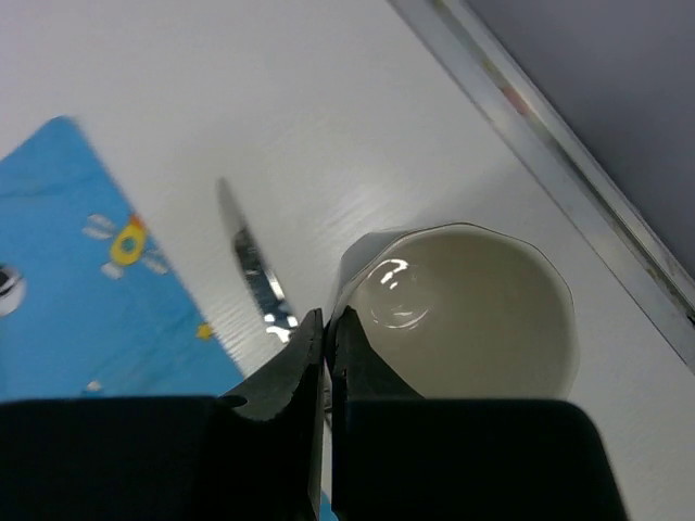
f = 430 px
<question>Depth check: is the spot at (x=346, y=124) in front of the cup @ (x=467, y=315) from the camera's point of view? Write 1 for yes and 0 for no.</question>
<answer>0</answer>
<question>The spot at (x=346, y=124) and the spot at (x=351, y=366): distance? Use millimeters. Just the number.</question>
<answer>236</answer>
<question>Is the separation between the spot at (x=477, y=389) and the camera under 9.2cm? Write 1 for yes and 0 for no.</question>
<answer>0</answer>
